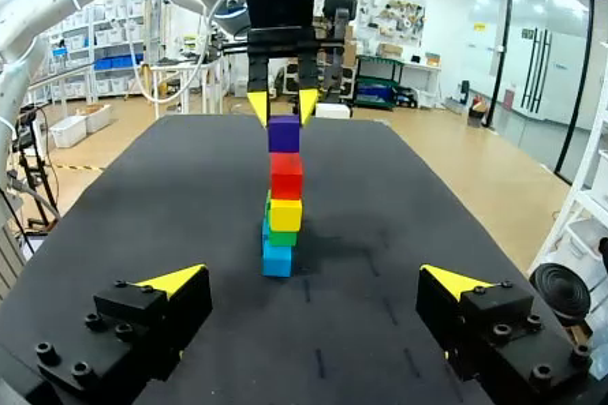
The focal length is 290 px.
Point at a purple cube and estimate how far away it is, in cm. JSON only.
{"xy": [283, 127], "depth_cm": 27.0}
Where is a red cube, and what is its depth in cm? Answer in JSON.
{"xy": [286, 171], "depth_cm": 28.0}
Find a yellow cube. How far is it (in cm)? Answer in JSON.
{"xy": [286, 212], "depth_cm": 28.0}
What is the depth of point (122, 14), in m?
3.132
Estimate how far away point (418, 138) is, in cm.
312.2
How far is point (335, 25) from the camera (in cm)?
236.3
